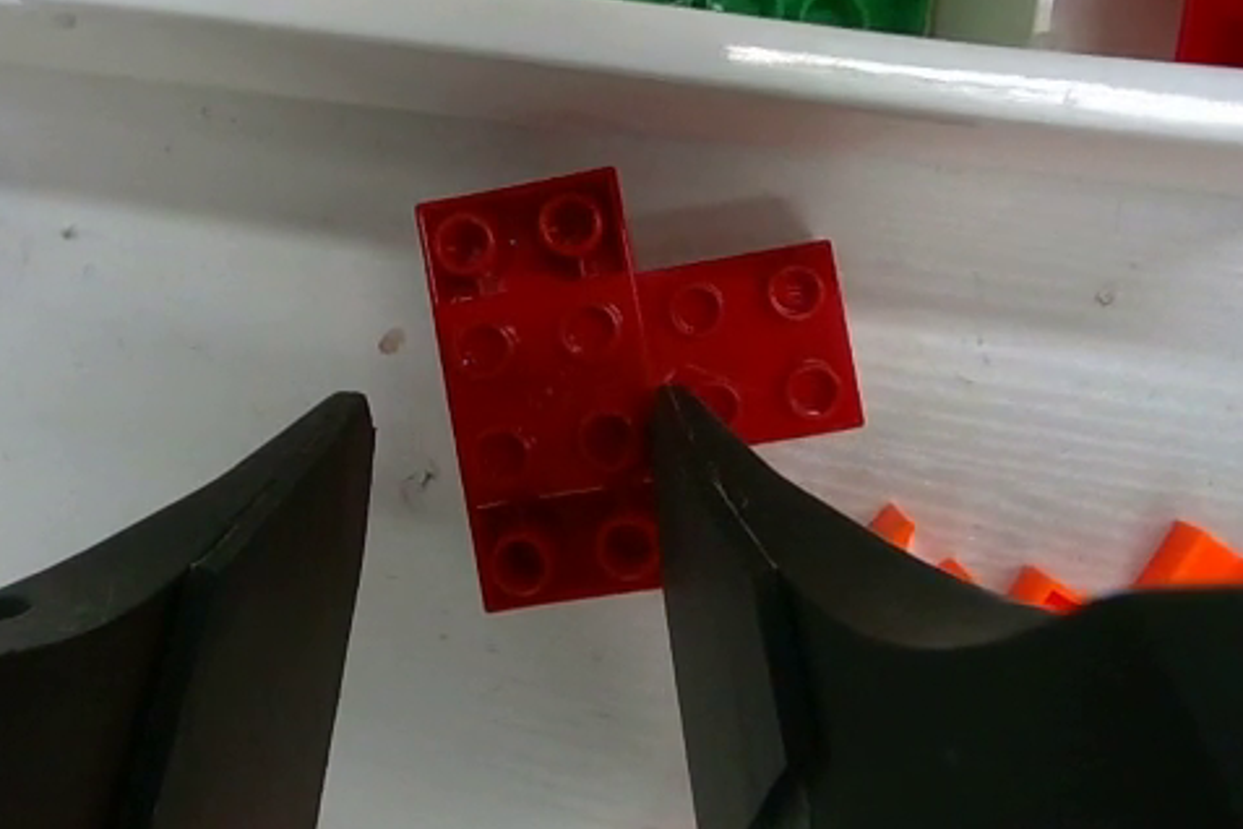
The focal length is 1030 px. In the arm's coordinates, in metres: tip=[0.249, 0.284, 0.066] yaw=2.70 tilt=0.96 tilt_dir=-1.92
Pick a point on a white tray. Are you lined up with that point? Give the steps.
White tray: pixel (491, 37)
Where the gripper would land if lowered straight down: (513, 410)
Gap right in the picture ~ 0.008 m (as if seen from straight overhead; perspective puts the point's pixel left of the landing spot)
Gap up in the picture ~ 0.038 m
Picture right, in the arm's axes = (cos(yaw), sin(yaw)) = (cos(2.70), sin(2.70)) = (-0.904, 0.427)
Picture up, in the arm's axes = (-sin(yaw), cos(yaw)) = (-0.427, -0.904)
Move = gap right * picture right + gap up * picture up = 0.008 * (-0.904, 0.427) + 0.038 * (-0.427, -0.904) = (-0.023, -0.031) m
Target = tip + move = (0.249, 0.284) + (-0.023, -0.031) = (0.226, 0.253) m
Distance to move = sqrt((-0.023)**2 + (-0.031)**2) = 0.039 m
Lined up (within 0.02 m)? 0.039 >= 0.02, so no
